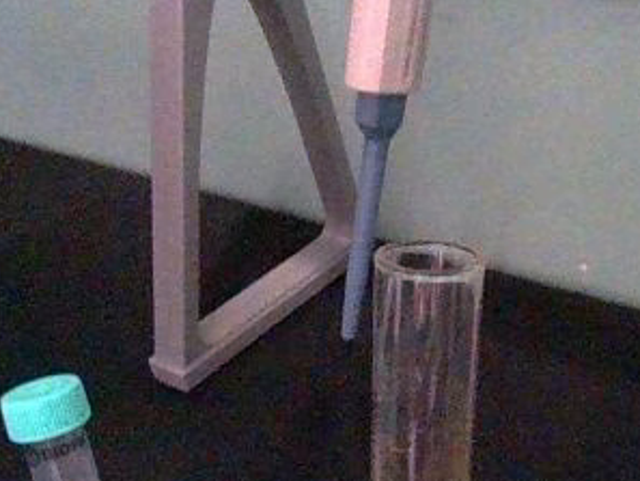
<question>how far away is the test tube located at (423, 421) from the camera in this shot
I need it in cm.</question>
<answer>12.4 cm</answer>
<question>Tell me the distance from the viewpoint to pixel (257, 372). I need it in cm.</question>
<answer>43.4 cm</answer>
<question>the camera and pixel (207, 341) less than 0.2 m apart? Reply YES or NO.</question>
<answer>NO</answer>
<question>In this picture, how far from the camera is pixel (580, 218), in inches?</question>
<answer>17.7 in</answer>
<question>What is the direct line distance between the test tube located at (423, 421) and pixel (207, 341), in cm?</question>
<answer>32.3 cm</answer>
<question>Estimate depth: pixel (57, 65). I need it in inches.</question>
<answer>27.0 in</answer>
